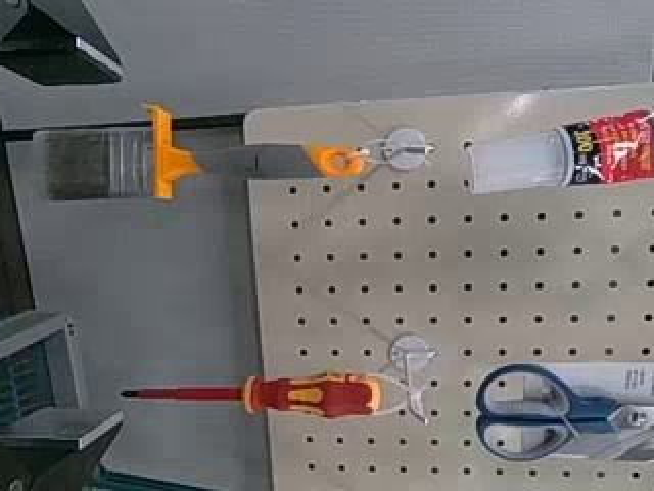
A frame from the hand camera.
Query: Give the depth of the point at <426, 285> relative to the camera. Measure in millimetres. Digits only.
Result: 374
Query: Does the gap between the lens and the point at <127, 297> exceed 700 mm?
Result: No.
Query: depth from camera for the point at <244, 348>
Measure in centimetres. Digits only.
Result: 44.4
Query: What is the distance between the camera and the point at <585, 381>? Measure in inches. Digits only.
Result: 11.2
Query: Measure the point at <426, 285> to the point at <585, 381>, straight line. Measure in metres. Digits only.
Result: 0.136
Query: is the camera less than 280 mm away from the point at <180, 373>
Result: No.
